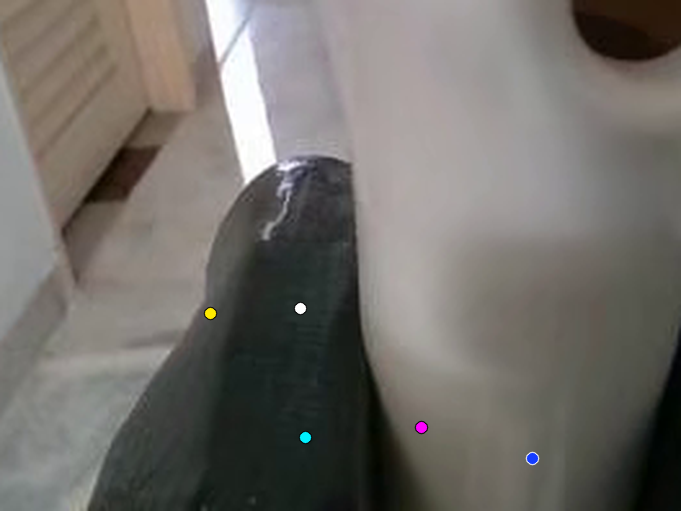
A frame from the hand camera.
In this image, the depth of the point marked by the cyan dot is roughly 6 centimeters.
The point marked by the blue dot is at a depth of 7 centimeters.
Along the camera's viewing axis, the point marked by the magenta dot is 7 centimeters out.
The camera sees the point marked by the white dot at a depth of 7 centimeters.
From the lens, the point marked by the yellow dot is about 7 centimeters away.
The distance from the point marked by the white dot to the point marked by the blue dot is 2 centimeters.
